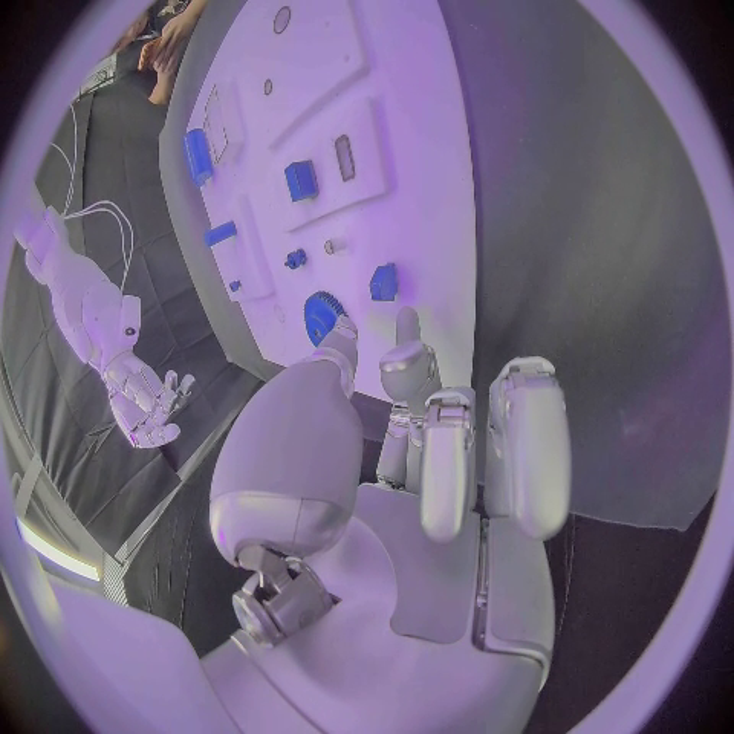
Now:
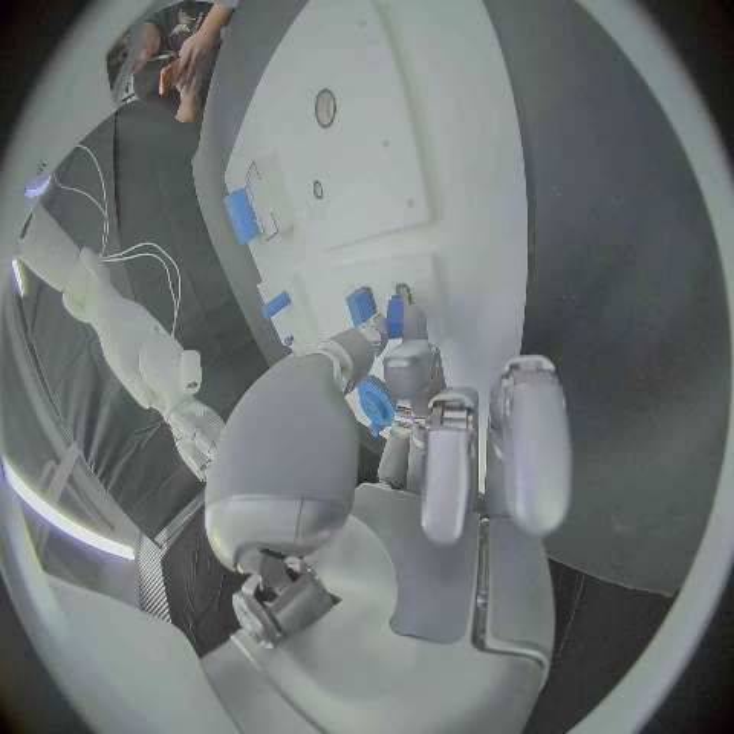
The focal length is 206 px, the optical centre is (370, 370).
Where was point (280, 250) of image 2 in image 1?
[231, 180]
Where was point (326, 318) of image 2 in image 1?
[271, 238]
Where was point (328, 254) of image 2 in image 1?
[273, 156]
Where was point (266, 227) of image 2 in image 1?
[218, 148]
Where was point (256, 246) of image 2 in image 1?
[208, 188]
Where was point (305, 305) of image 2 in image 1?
[250, 231]
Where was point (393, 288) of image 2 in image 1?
[332, 151]
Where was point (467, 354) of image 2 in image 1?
[414, 201]
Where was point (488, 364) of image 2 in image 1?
[440, 206]
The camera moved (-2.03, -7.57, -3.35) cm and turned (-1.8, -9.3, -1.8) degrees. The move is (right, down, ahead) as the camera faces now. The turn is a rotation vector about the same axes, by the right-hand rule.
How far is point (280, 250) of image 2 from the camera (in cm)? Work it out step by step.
Match in image 1: (231, 180)
Lens distortion: too large to triangulate
Depth by eye ≈ 23.1 cm
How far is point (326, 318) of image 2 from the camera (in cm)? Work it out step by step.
Match in image 1: (271, 238)
Lens distortion: too large to triangulate
Depth by eye ≈ 23.8 cm
